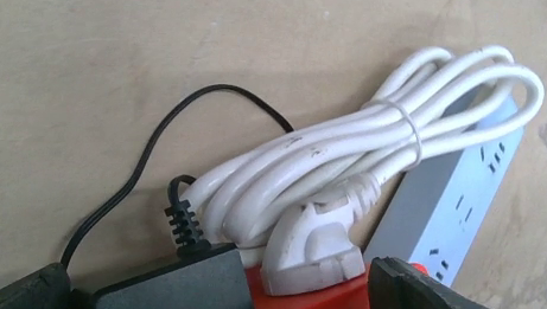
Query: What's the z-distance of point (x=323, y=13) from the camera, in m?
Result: About 0.22 m.
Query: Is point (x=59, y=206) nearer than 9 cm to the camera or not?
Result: No.
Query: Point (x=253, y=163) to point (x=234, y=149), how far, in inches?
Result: About 1 in.
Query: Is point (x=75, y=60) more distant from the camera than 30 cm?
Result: No.
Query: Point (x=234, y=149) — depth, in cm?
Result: About 20 cm.
